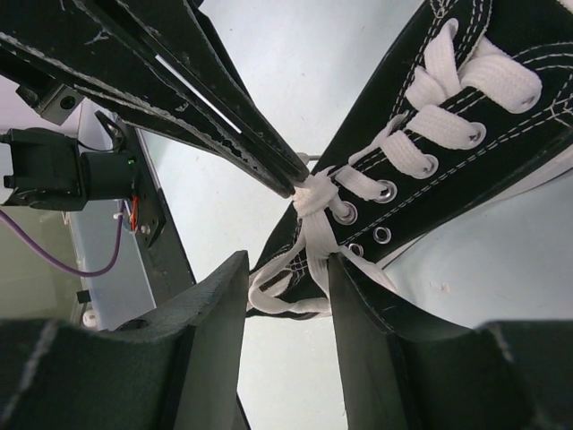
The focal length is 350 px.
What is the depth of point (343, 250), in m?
0.15
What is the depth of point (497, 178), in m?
0.12
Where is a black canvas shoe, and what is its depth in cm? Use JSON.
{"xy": [468, 96], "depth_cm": 10.4}
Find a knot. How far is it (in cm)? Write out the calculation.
Location: (311, 199)
Opposite edges: (293, 203), (334, 184)
Size in the image = sqrt((334 - 293)^2 + (203 - 184)^2) = 45 px
Actual size: about 1.6 cm
Distance = focal length * actual size / size in the image = 350 * 1.6 / 45 = 12.4 cm
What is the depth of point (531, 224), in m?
0.14
